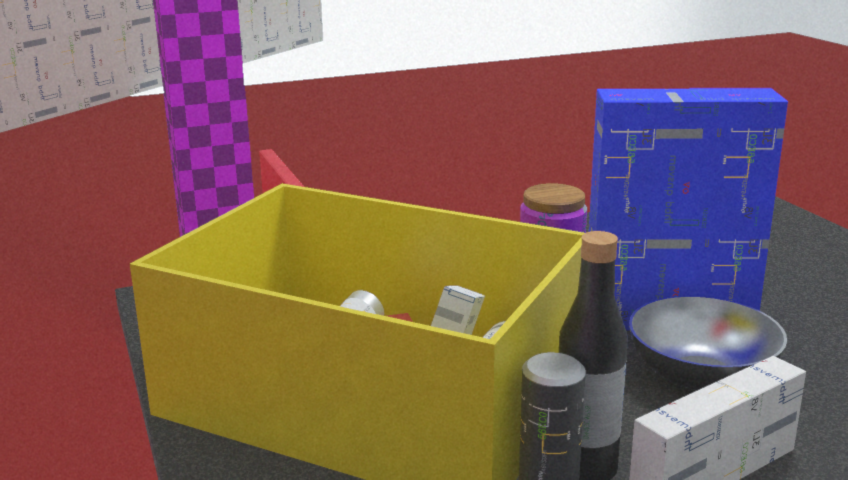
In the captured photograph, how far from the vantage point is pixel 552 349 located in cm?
92.7

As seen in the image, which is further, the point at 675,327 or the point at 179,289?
the point at 675,327

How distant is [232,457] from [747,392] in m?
0.48

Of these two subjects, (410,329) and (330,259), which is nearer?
(410,329)

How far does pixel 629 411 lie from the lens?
0.99 metres

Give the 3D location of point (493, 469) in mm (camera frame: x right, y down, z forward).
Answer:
(59, 196, 824)

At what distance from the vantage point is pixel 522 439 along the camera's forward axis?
83.4 cm

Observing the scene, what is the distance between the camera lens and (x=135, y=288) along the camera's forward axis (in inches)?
37.05

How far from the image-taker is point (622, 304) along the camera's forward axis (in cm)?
114.3

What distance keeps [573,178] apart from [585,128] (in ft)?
2.44

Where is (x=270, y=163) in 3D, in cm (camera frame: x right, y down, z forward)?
(-49.7, -24.8, 313.4)

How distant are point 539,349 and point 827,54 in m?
5.83

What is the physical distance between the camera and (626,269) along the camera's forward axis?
1.13 meters

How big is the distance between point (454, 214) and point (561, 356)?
0.27m

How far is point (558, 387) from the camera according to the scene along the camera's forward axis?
792 millimetres

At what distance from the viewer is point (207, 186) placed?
230.1 cm

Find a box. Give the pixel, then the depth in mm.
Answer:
(687, 190), 1086 mm

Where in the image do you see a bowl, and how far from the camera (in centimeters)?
(703,338), 110.6 centimeters

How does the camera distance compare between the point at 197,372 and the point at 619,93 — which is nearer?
the point at 197,372
